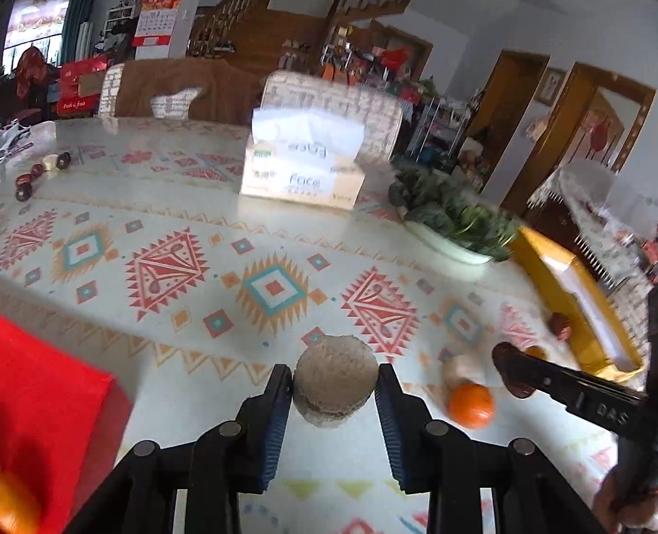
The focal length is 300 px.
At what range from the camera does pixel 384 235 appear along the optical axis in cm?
34.6

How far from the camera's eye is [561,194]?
131.7cm

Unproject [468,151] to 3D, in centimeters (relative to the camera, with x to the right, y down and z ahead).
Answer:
(173.3, -148.9, 321.0)

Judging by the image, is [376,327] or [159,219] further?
[159,219]

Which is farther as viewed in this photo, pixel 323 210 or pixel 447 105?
pixel 447 105

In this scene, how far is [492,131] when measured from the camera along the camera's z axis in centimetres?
290.8

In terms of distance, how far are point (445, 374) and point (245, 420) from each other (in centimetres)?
18.0

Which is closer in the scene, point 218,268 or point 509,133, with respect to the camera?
point 218,268

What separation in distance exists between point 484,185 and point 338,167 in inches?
126.61

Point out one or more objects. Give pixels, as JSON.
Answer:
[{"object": "red box", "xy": [23, 394]}]

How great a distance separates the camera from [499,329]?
0.28 m

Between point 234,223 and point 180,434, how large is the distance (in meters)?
0.20

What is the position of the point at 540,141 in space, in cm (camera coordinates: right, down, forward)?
(194.3, -123.7, 204.5)

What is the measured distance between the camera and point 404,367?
0.21 m

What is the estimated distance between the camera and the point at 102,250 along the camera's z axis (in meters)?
0.20

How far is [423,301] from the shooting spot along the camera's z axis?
273 millimetres

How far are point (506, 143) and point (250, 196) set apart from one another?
3.31 metres

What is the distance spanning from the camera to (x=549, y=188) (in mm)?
1420
